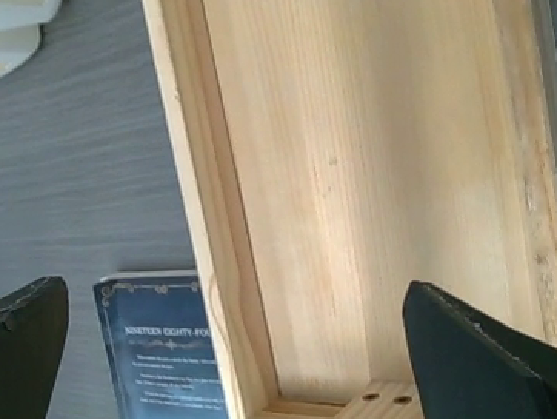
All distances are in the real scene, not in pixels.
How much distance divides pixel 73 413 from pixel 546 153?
547 mm

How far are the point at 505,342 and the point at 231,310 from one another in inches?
13.31

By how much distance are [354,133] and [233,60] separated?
0.352 ft

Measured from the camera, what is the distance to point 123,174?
0.52 m

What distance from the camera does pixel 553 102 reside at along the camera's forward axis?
30.4 centimetres

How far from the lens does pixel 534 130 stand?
294 millimetres

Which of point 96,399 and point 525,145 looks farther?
point 96,399

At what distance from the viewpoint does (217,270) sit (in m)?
0.42

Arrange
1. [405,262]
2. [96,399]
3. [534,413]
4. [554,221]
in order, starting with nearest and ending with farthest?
[534,413] → [554,221] → [405,262] → [96,399]

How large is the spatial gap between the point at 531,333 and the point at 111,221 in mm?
358

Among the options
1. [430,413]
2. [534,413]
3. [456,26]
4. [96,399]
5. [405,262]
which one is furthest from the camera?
[96,399]

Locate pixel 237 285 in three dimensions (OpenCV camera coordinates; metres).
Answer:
(-0.030, 0.055, 0.436)

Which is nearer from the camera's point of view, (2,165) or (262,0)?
(262,0)

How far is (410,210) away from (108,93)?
283mm

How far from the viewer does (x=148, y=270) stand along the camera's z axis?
0.53 meters

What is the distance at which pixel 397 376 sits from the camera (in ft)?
1.34

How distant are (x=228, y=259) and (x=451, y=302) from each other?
315 mm

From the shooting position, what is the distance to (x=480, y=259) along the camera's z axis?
1.196 ft

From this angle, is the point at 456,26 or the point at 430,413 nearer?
the point at 430,413

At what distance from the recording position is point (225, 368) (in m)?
0.43

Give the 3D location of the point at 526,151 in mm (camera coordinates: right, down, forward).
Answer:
(119, -28, 297)

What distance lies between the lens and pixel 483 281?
1.202ft

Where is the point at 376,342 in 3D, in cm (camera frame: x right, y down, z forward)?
(6.6, 9.1, 41.3)
